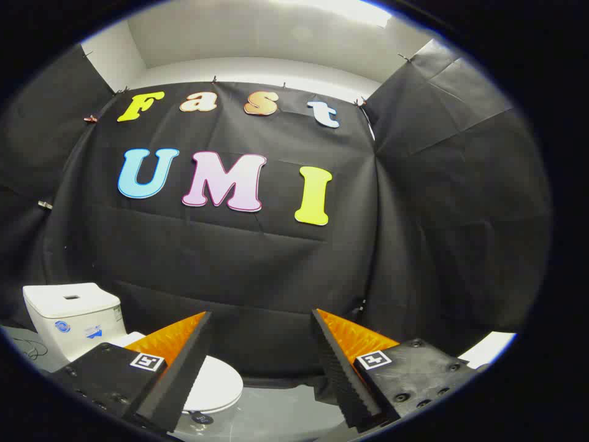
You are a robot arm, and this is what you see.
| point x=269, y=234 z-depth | 798 mm |
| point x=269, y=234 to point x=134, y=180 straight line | 716 mm |
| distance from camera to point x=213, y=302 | 686 mm |
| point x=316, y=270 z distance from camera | 799 mm |
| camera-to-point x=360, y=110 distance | 1129 mm |
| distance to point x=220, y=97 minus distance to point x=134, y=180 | 211 mm |
